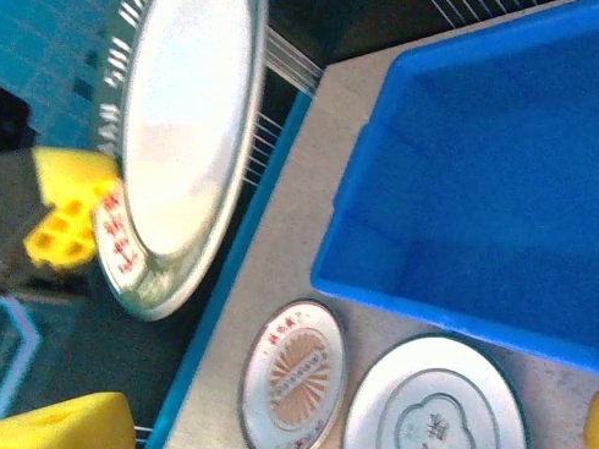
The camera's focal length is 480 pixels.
If you stood in front of the camera looking at it, would the cloud motif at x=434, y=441 be on your right?
no
Poking the cloud motif so it moves away from the image's vertical centre line: left or right side?
left
